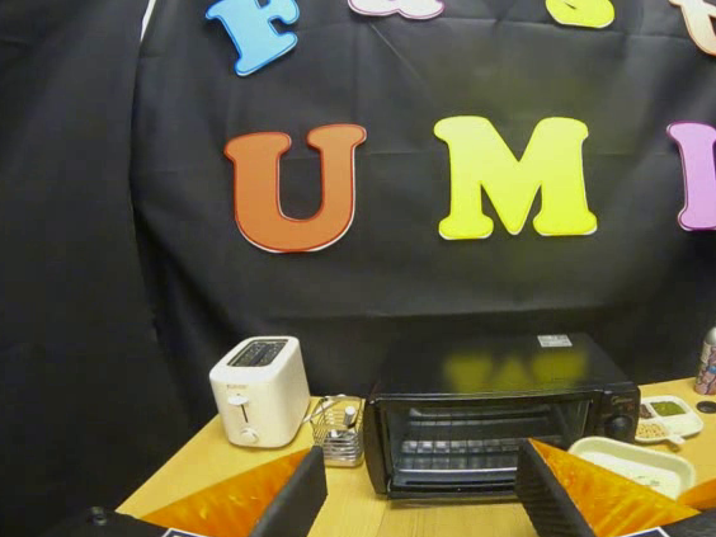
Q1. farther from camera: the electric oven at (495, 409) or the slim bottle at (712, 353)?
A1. The slim bottle.

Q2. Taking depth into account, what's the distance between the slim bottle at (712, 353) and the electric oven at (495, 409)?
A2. About 0.501 meters.

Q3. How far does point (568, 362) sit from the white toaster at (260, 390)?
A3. About 0.430 meters.

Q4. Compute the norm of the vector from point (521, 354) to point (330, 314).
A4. About 0.411 meters.

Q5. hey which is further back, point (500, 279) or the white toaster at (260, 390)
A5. Point (500, 279).

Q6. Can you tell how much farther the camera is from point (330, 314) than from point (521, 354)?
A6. About 0.311 meters.

